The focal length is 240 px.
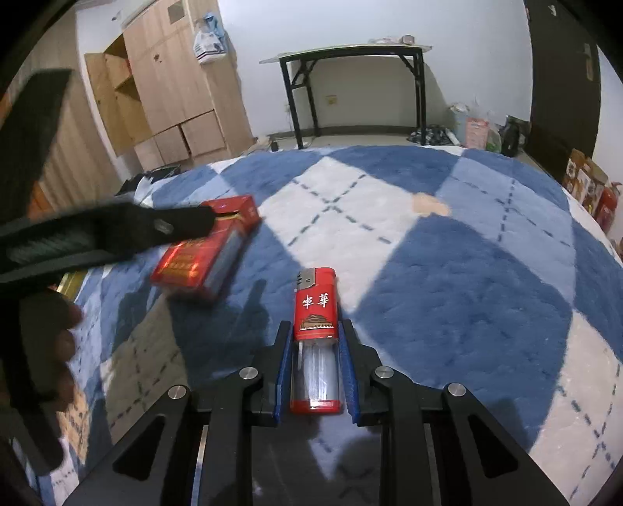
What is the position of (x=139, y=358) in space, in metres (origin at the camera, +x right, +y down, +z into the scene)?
(-0.130, 0.071, 0.145)

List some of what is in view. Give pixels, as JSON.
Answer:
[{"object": "red lighter", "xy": [316, 334]}, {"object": "blue checked rug", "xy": [447, 296]}]

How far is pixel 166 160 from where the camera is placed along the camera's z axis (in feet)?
5.867

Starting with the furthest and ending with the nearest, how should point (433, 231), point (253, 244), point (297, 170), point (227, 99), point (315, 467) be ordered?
point (227, 99) → point (297, 170) → point (253, 244) → point (433, 231) → point (315, 467)

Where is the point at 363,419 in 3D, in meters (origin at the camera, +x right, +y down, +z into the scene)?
(0.016, 0.047, 0.064)

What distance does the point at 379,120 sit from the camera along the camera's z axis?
1.686 meters

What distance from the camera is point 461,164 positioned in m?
0.200

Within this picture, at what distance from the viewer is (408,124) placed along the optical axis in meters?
1.644

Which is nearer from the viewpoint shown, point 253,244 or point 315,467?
point 315,467

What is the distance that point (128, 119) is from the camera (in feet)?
4.940

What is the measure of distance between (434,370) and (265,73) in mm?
2202

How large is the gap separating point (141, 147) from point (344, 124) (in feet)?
6.073

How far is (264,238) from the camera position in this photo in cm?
19.4

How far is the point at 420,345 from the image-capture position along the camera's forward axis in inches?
4.36

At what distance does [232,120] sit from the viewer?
1.666 meters

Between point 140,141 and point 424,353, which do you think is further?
point 140,141

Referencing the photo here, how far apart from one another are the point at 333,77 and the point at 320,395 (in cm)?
206.5

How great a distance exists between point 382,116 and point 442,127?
1.606 ft
